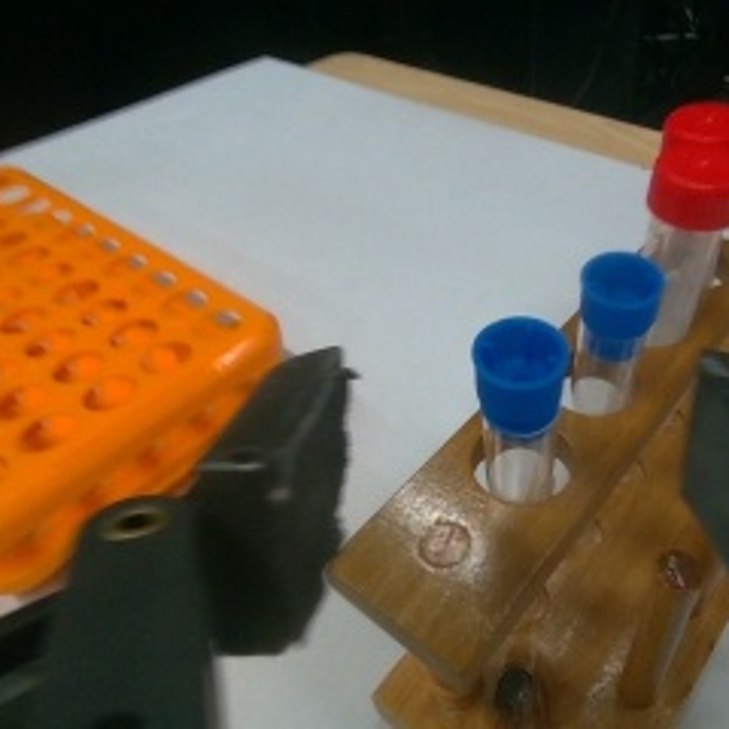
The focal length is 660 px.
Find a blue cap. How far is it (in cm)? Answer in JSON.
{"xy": [520, 344], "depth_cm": 9.9}
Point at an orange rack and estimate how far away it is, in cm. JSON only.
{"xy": [37, 362], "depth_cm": 23.6}
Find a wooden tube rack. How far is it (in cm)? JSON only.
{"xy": [508, 584], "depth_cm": 12.3}
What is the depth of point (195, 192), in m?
0.430
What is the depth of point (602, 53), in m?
1.474
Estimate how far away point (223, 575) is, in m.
0.075
